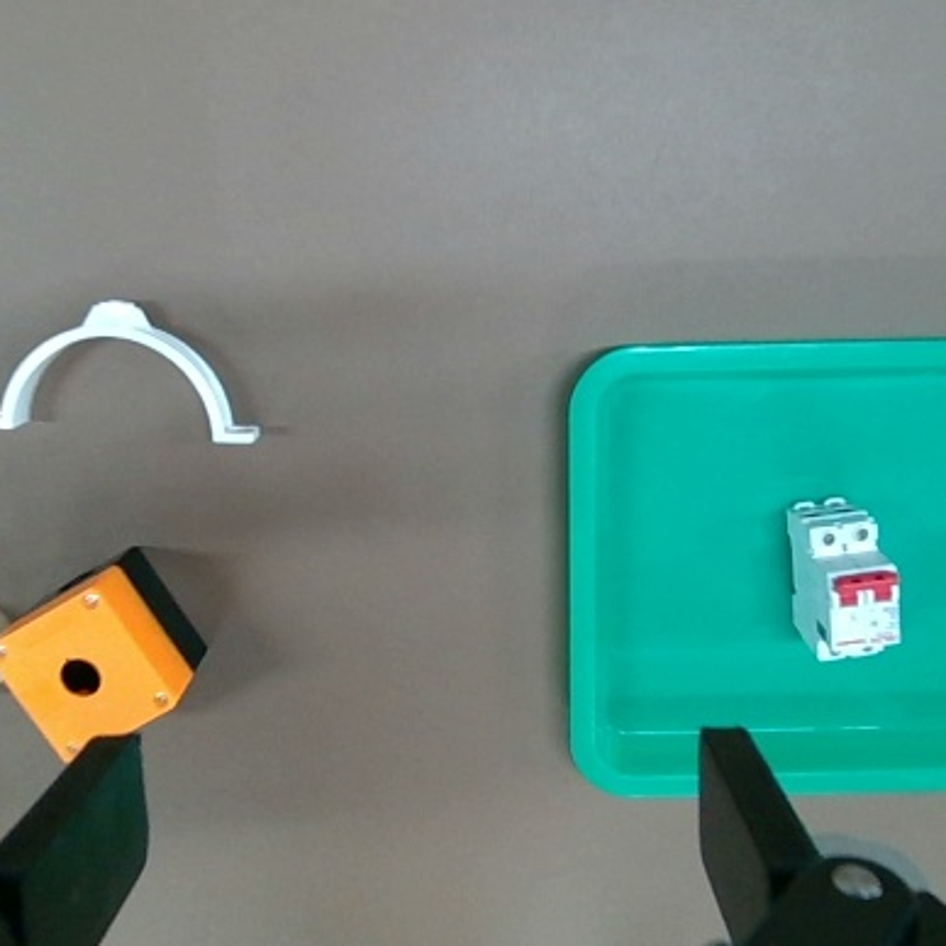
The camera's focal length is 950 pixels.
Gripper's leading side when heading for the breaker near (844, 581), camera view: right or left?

Right

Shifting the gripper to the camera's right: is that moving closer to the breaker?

Yes

